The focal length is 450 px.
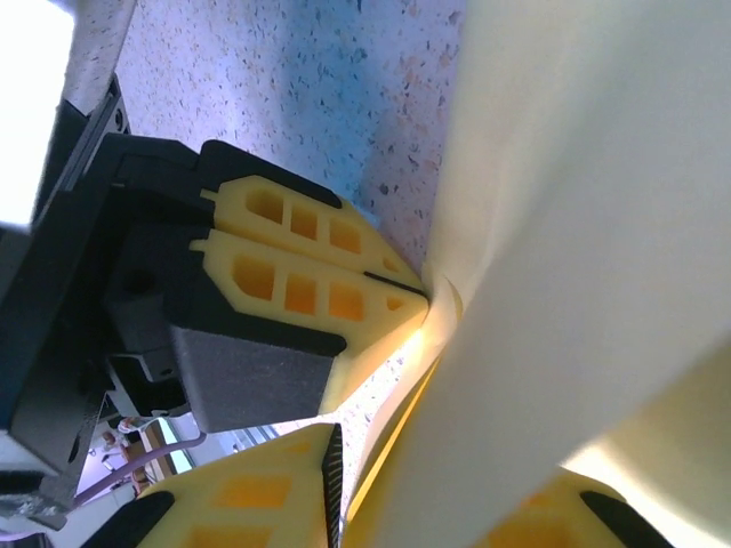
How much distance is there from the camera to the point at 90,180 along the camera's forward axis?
91 millimetres

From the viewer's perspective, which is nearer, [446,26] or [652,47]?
[652,47]

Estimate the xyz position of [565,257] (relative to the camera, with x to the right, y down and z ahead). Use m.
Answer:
(0.039, -0.004, 0.087)

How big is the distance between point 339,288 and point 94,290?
52 mm

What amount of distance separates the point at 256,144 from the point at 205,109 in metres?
0.058

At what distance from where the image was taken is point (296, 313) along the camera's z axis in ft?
0.319

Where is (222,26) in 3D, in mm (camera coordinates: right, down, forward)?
(-60, -103, 182)

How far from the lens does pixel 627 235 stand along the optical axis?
7.6 centimetres

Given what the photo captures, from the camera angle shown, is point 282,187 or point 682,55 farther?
point 282,187

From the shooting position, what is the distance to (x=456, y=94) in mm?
100

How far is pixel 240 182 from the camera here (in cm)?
11.0

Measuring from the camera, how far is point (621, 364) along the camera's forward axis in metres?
0.082

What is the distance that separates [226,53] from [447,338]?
0.151 meters

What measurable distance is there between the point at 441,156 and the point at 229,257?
5.6 cm

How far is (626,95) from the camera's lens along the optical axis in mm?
71

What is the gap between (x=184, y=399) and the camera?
124mm

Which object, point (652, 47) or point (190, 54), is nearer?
point (652, 47)

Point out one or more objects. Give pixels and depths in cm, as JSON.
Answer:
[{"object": "desk", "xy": [297, 80], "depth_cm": 14.9}, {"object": "paper plane", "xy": [572, 228], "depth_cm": 8.5}]
